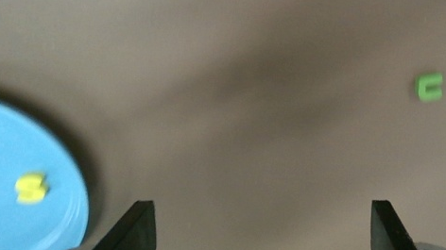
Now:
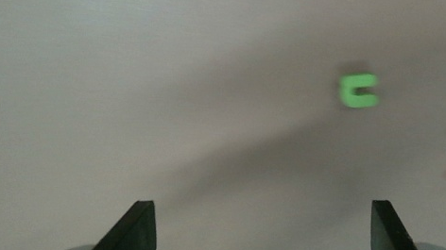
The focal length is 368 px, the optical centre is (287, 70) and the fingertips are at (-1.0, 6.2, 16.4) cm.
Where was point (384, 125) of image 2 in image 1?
[445, 110]
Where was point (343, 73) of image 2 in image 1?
[418, 74]
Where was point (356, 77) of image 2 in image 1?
[428, 77]
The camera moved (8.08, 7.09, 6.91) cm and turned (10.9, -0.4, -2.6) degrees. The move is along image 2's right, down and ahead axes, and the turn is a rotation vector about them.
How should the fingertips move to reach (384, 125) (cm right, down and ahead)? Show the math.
Same point in image 1: (445, 110)
Lens distortion: small
Without the rotation = (445, 110) rotated by (-10.9, 0.4, 2.6) degrees = (451, 191)
Disparity in x = 451 - 384 = 67 px
Pixels from centre = 451 - 287 = 164 px
Depth = (focal length · move right - pixels from centre · move ahead) / disparity = (368 · 8.08 - 164 · 6.91) / 67 = (2973.44 - 1133.24) / 67 = 1840.2 / 67 = 27.5 cm
Right of the camera = (x - centre x) · depth / focal length = (384 - 287) · 27.5 / 368 = 7.2 cm
Down from the camera = (y - centre y) · depth / focal length = (125 - 70) · 27.5 / 368 = 4.1 cm
Offset = (right, down, depth) - fingertips = (7.2, 4.1, 27.5) - (-1.0, 6.2, 16.4) = (8.2, -2.1, 11.1) cm
If I closed now, would that point be between the fingertips? no
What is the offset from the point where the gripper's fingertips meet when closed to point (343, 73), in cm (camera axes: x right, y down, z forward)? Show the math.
Same point in image 1: (418, 74)
Lens distortion: small
Without the rotation = (418, 74) rotated by (-10.9, 0.4, 2.6) degrees = (422, 151)
Disparity in x = 422 - 343 = 79 px
Pixels from centre = 422 - 287 = 135 px
Depth = (focal length · move right - pixels from centre · move ahead) / disparity = (368 · 8.08 - 135 · 6.91) / 79 = (2973.44 - 932.85) / 79 = 2040.59 / 79 = 25.8 cm
Right of the camera = (x - centre x) · depth / focal length = (343 - 287) · 25.8 / 368 = 3.9 cm
Down from the camera = (y - centre y) · depth / focal length = (73 - 70) · 25.8 / 368 = 0.2 cm
Offset = (right, down, depth) - fingertips = (3.9, 0.2, 25.8) - (-1.0, 6.2, 16.4) = (4.9, -6.0, 9.4) cm
If I closed now, would that point be between the fingertips? no
